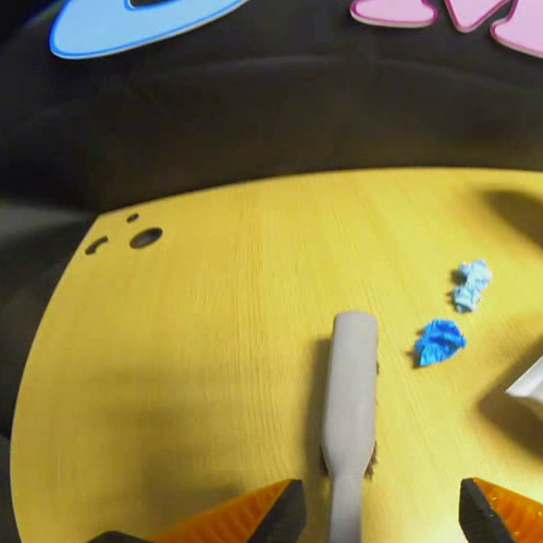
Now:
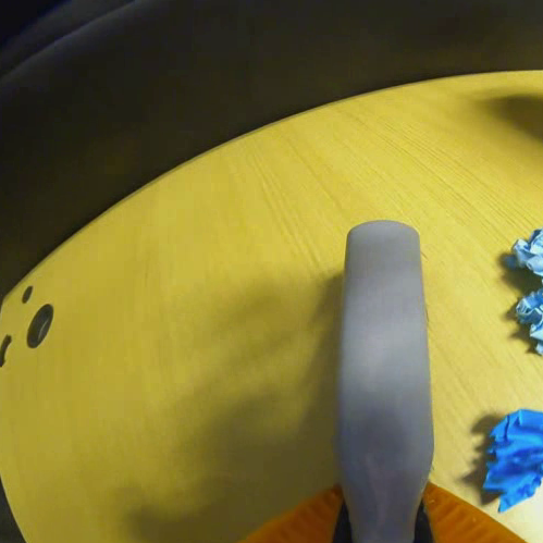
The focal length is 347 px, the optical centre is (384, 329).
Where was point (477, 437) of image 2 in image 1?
[415, 336]
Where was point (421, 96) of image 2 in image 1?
[443, 179]
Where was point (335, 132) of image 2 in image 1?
[385, 189]
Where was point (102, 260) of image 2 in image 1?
[217, 215]
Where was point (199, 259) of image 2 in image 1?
[292, 233]
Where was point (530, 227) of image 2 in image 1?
[472, 259]
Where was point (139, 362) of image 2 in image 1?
[239, 271]
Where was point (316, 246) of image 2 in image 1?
[360, 244]
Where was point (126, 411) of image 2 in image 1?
[221, 292]
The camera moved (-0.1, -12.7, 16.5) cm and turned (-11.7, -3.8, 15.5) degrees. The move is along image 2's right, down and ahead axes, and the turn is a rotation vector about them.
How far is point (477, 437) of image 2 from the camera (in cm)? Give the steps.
In image 1: (415, 336)
Lens distortion: too large to triangulate
Depth ≈ 15.4 cm
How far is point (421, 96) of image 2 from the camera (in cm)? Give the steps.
In image 1: (443, 179)
Lens distortion: too large to triangulate
Depth ≈ 29.2 cm
